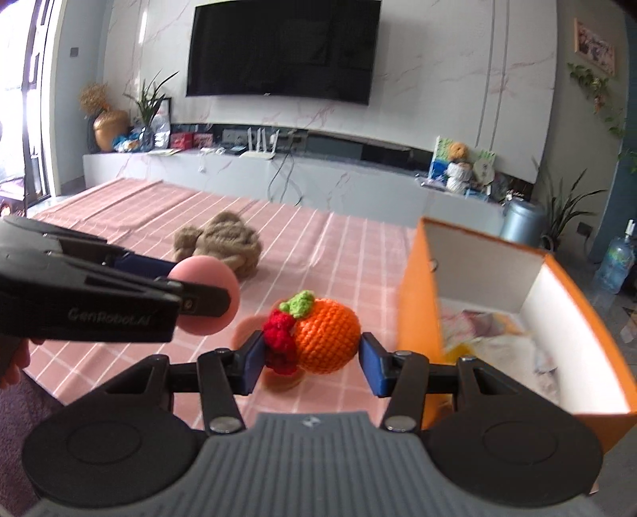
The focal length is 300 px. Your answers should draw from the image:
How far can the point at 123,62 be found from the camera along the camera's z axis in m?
1.59

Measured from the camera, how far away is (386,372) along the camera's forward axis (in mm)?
104

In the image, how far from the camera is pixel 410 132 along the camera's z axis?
1574mm

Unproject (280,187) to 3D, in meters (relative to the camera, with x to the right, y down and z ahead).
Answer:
(-0.196, -0.458, 1.652)

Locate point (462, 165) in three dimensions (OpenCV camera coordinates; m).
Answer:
(0.840, -0.585, 1.473)

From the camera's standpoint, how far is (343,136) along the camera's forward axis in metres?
1.68

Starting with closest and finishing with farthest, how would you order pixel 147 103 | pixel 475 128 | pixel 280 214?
pixel 280 214, pixel 475 128, pixel 147 103

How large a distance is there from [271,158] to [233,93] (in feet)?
1.73

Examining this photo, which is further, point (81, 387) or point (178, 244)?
point (178, 244)

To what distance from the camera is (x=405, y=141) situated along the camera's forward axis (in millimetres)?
1608

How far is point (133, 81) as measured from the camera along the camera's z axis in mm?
1676

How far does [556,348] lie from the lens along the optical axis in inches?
10.54

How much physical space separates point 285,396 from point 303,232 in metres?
0.36

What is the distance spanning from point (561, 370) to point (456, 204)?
1.41 meters

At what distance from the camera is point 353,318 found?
146 mm

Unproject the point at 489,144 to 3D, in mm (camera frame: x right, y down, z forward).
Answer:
(1066, -751, 1475)

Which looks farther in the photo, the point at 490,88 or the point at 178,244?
the point at 490,88

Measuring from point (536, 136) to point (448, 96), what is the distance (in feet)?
2.11

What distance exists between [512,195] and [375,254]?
1.51m

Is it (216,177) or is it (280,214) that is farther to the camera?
(216,177)

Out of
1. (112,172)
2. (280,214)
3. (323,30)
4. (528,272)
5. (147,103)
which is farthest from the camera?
(112,172)

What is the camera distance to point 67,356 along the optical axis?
9.14 inches

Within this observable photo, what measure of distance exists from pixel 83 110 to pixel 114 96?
29.6 cm
